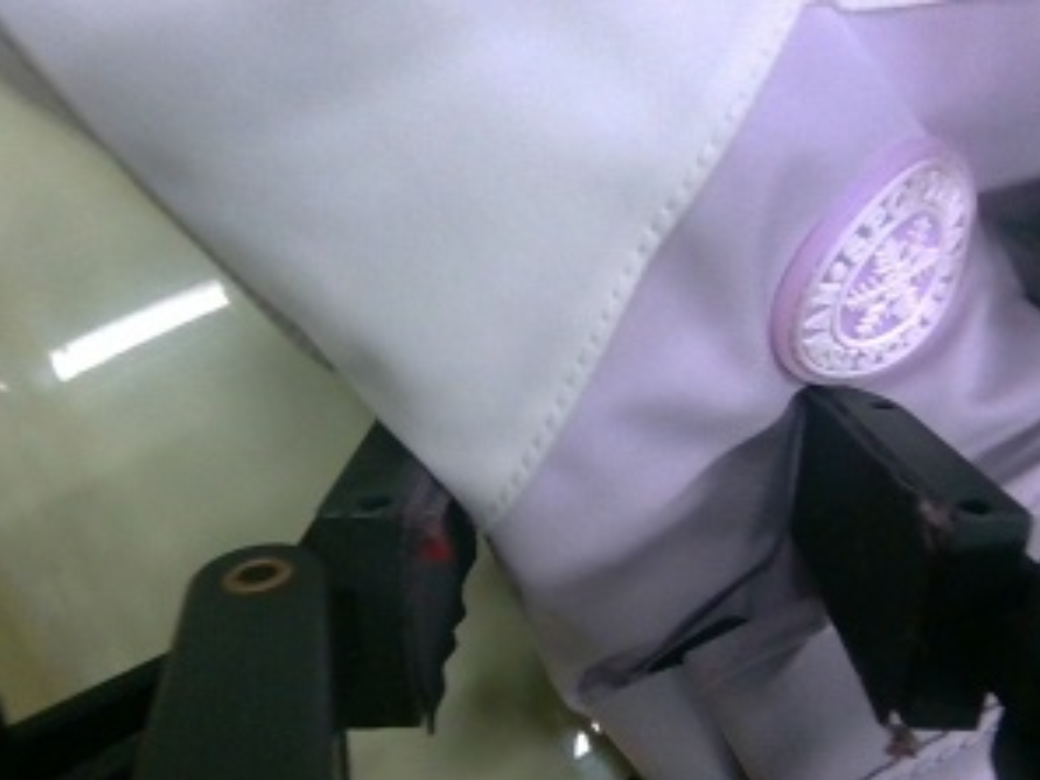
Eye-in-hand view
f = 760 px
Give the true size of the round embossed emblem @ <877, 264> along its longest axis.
3 centimeters
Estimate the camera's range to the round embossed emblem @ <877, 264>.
8 centimeters
